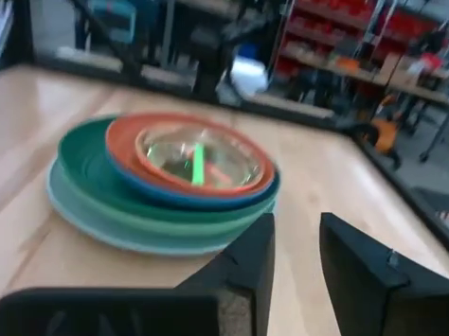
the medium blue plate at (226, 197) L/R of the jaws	Left.
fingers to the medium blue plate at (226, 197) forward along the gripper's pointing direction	177 mm.
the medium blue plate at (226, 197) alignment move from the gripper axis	Left 48 mm / down 72 mm.
